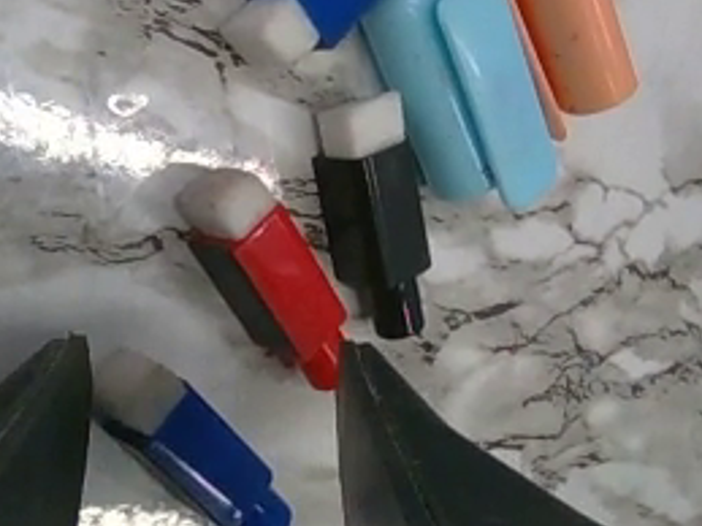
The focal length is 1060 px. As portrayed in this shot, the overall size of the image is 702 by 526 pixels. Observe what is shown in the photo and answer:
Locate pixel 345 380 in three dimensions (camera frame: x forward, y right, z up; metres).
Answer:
(0.135, -0.001, -0.015)

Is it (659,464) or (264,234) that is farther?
(659,464)

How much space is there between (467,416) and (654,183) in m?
0.072

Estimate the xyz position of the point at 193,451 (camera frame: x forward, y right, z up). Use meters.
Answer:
(0.153, -0.023, -0.027)

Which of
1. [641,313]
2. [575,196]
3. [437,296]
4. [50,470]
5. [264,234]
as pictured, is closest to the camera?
[50,470]

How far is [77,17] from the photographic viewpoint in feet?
0.477

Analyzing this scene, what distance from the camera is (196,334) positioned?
166 millimetres

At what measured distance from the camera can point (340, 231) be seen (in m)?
0.177

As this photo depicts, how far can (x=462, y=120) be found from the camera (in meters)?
0.177

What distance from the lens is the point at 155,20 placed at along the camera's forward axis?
15.4 cm

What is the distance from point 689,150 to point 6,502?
0.193 meters

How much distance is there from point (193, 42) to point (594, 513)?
0.477 ft

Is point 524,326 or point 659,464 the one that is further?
point 659,464

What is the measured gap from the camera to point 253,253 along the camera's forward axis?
0.156m

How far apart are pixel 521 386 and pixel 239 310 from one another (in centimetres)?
7.6

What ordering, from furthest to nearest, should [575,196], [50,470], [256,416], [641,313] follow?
[641,313] → [575,196] → [256,416] → [50,470]

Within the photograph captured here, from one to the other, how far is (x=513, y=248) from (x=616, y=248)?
34 millimetres

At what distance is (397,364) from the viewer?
196 millimetres

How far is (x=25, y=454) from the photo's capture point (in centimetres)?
10.2

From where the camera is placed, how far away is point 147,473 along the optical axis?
164 mm

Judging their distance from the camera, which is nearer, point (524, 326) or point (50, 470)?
point (50, 470)

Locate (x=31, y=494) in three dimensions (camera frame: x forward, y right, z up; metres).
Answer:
(0.104, -0.032, -0.023)

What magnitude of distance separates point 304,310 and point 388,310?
22 millimetres
